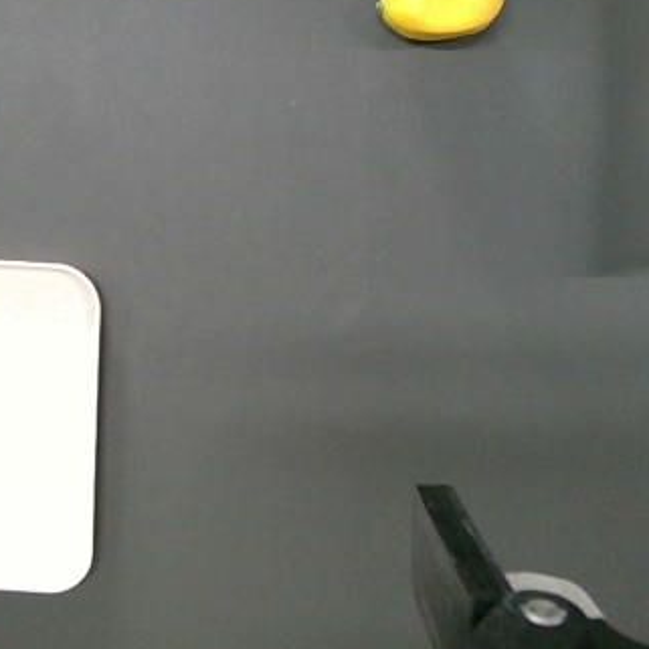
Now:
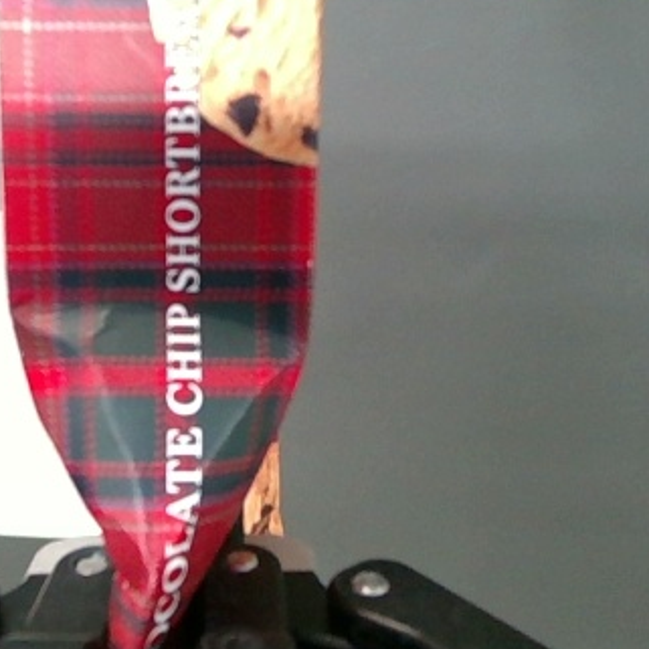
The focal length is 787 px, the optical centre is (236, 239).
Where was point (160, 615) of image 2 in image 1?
moved
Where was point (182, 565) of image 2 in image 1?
moved
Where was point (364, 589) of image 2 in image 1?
on the gripper
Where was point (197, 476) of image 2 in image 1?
moved
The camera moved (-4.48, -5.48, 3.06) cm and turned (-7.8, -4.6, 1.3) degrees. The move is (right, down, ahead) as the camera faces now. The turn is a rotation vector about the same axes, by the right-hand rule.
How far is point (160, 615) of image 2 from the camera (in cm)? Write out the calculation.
Match in image 1: it moved, so can't triangulate
Depth by eye ~ 10.4 cm
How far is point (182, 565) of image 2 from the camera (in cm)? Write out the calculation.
Match in image 1: it moved, so can't triangulate
Depth by eye ~ 10.3 cm
